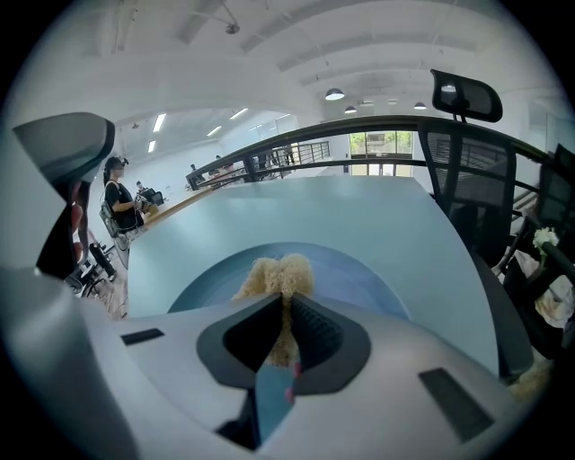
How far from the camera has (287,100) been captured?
138.40 inches

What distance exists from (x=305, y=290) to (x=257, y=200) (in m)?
0.46

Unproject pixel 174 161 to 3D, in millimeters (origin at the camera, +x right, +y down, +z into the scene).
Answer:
(-4831, -2669, 4491)

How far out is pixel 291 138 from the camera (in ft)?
2.59

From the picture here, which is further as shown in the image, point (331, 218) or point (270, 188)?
point (270, 188)

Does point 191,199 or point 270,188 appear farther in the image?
point 191,199

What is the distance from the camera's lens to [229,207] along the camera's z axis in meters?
0.53

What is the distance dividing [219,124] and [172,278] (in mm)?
6883

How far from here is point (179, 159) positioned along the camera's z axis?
462.3cm

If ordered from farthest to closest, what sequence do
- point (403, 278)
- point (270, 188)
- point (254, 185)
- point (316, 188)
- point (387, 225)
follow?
point (254, 185)
point (270, 188)
point (316, 188)
point (387, 225)
point (403, 278)

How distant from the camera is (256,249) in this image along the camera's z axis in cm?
20.7

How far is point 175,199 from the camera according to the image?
1464 millimetres

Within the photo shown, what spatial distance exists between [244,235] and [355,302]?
0.26 meters

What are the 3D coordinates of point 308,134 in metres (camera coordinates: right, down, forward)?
(0.130, -0.535, 0.719)

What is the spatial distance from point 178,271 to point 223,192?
0.71 m

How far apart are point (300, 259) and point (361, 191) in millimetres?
381

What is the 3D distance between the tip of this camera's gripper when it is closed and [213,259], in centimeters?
21.1

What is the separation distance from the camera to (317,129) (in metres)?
0.68

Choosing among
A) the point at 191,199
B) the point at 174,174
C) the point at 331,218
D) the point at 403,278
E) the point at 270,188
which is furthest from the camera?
the point at 174,174

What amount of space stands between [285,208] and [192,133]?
725.8cm

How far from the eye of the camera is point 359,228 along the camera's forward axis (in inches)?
9.59

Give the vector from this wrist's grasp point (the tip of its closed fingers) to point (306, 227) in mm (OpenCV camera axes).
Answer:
(50, -43, 182)

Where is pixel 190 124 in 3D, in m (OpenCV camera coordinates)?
(-3.923, -4.039, 4.048)

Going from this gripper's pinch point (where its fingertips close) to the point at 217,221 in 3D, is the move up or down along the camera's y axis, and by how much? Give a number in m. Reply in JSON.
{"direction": "up", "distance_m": 0.059}

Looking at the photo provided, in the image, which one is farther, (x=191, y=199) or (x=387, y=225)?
(x=191, y=199)

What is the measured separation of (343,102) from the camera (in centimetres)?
429.6

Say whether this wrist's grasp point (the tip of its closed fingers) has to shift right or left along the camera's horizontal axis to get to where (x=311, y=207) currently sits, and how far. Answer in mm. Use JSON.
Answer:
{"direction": "right", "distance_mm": 74}
